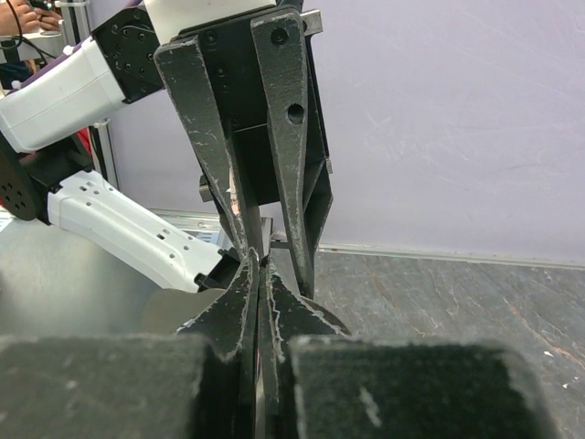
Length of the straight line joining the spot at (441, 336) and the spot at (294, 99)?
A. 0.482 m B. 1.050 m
A
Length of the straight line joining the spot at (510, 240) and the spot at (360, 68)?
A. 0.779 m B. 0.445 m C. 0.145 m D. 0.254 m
B
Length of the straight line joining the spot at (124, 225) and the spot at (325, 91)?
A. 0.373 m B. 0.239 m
A
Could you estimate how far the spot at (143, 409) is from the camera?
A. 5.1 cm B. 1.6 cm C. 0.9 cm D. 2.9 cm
D
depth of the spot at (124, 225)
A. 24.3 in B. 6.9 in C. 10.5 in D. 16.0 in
D
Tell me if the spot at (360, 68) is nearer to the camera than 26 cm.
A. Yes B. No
B
